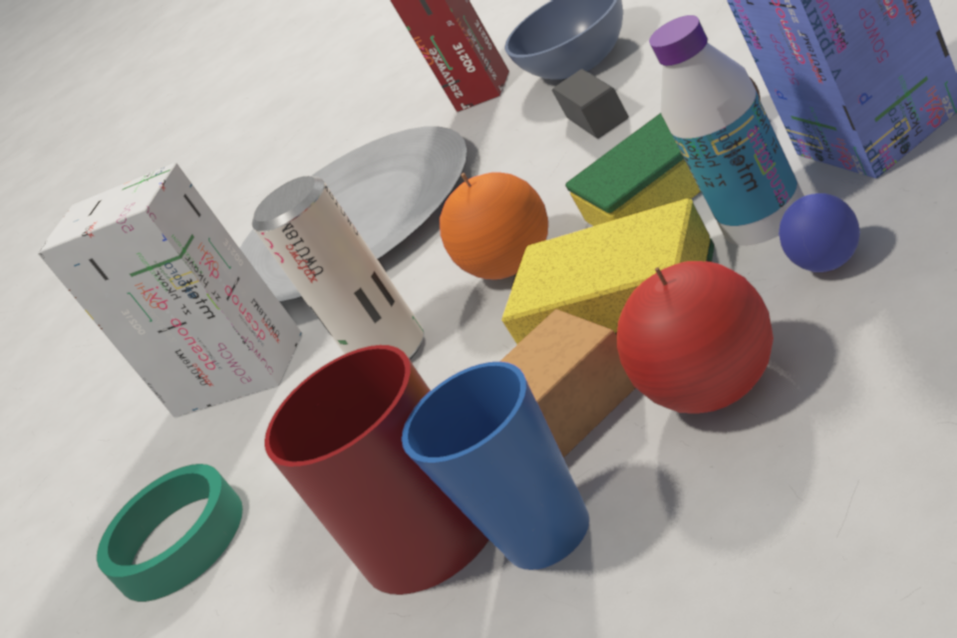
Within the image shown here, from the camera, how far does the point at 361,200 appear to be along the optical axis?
44.73 inches

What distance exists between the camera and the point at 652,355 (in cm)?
67.9

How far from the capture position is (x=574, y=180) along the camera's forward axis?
911 mm

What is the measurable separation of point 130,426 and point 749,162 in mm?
517

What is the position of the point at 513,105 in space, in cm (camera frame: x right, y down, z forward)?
(2.9, -17.7, 114.2)

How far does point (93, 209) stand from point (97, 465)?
0.644 ft

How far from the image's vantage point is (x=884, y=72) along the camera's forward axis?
0.78 metres

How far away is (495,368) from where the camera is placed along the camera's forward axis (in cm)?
67.8

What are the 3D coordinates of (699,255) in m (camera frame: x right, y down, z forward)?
(0.128, -0.037, 0.801)

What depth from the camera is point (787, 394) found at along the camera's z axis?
2.282ft

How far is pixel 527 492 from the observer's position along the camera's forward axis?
2.150 ft

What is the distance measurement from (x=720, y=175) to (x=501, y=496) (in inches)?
9.78

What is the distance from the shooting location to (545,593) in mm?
671

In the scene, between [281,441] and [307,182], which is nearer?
[281,441]

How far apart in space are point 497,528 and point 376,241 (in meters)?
0.43

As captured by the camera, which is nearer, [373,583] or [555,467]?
[555,467]

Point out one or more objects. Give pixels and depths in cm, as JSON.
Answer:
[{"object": "ball", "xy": [818, 232], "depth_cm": 72.9}, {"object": "cup", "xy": [503, 467], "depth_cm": 64.2}]

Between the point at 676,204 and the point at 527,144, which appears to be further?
the point at 527,144
